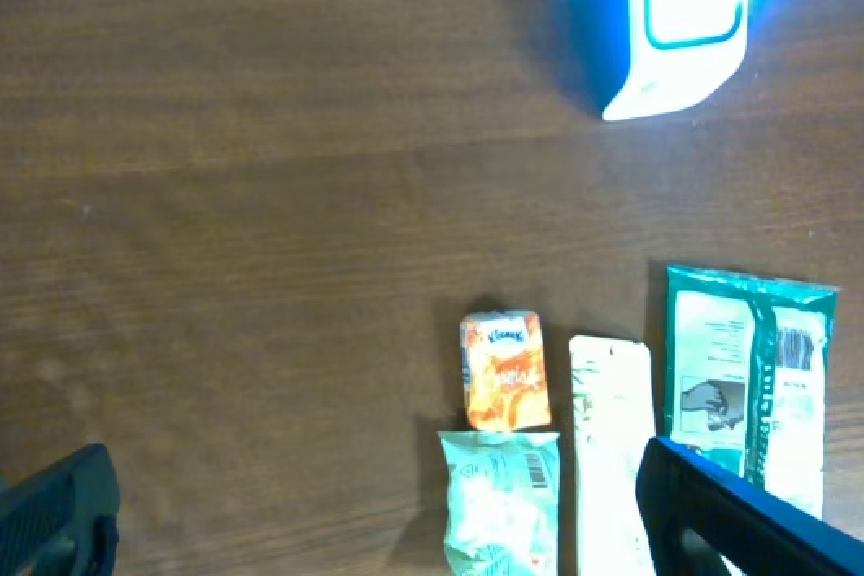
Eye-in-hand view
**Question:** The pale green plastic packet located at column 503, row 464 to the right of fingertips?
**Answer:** yes

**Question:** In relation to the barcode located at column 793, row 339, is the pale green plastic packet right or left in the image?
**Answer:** left

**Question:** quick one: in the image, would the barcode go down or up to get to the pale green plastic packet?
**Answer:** down

